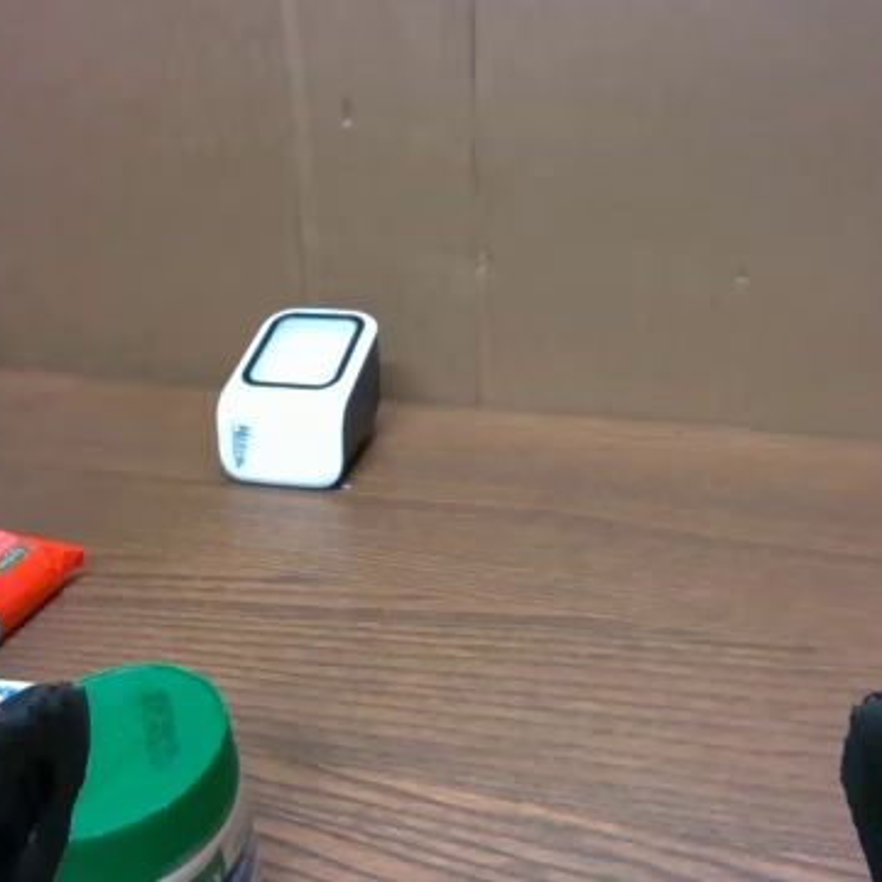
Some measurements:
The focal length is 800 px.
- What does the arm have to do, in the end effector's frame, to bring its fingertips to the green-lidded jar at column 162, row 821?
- left 8.1 cm, down 10.8 cm, forward 7.5 cm
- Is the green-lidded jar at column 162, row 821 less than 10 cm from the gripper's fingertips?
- no
